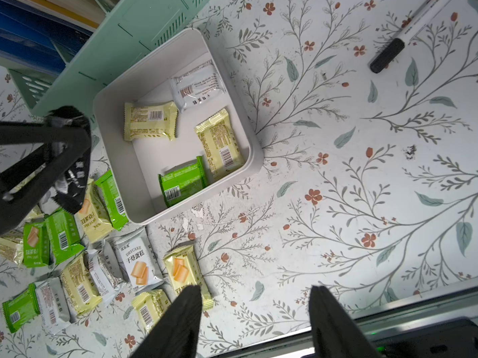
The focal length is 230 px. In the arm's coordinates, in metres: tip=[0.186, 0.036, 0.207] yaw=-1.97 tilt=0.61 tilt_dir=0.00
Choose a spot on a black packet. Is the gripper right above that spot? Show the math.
Black packet: pixel (71, 177)
Where the gripper would land: (299, 225)
Error right in the picture ≈ -0.175 m
Error up in the picture ≈ 0.051 m
Picture right, in the arm's axes = (cos(yaw), sin(yaw)) = (cos(-1.97), sin(-1.97)) = (-0.389, -0.921)
Picture up, in the arm's axes = (-sin(yaw), cos(yaw)) = (0.921, -0.389)
Move = error right × picture right + error up × picture up = -0.175 × (-0.389, -0.921) + 0.051 × (0.921, -0.389) = (0.115, 0.141) m
Goal = tip + move = (0.186, 0.036) + (0.115, 0.141) = (0.301, 0.177) m
Length of the move = √(0.115² + 0.141²) = 0.182 m
Lined up (within 0.02 m)? 0.182 ≥ 0.02, so no
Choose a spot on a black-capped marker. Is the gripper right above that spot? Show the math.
Black-capped marker: pixel (388, 55)
Where the gripper would land: (299, 225)
Error right in the picture ≈ 0.105 m
Error up in the picture ≈ 0.190 m
Picture right, in the arm's axes = (cos(yaw), sin(yaw)) = (cos(-1.97), sin(-1.97)) = (-0.389, -0.921)
Picture up, in the arm's axes = (-sin(yaw), cos(yaw)) = (0.921, -0.389)
Move = error right × picture right + error up × picture up = 0.105 × (-0.389, -0.921) + 0.190 × (0.921, -0.389) = (0.134, -0.171) m
Goal = tip + move = (0.186, 0.036) + (0.134, -0.171) = (0.320, -0.135) m
Length of the move = √(0.134² + (-0.171)²) = 0.217 m
Lined up (within 0.02 m)? 0.217 ≥ 0.02, so no
